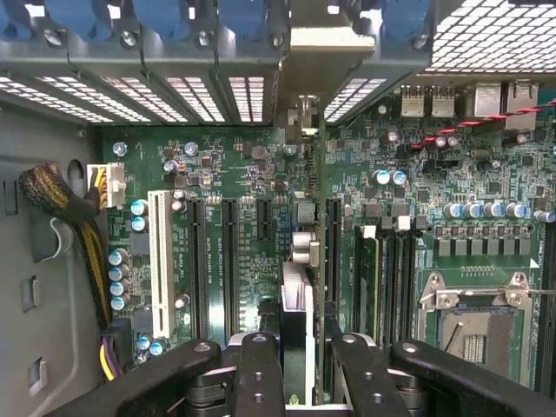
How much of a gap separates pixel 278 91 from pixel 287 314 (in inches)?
3.15

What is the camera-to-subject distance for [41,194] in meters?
0.135

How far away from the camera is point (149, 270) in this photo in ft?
0.680

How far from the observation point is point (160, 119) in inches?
7.17

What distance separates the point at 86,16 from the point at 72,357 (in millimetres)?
171

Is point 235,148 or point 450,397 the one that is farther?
point 235,148

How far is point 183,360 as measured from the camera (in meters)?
0.094

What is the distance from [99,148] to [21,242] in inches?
3.01

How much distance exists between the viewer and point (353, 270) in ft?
0.698

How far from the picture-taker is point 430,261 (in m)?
0.217

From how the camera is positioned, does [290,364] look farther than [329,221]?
No

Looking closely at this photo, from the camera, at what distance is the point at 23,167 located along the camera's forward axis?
14.5cm

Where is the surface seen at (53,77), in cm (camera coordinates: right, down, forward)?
(-7.2, -4.3, 10.9)

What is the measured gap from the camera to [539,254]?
0.219 metres

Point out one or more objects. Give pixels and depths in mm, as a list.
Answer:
- gpu (298, 303): 124 mm
- silvery bracket (330, 37): 88 mm
- green motherboard (434, 261): 217 mm
- empty CPU socket (473, 322): 219 mm

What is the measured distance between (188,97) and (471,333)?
0.220m

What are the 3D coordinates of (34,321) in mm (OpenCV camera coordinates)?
(-109, 49, 152)

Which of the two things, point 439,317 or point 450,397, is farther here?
point 439,317
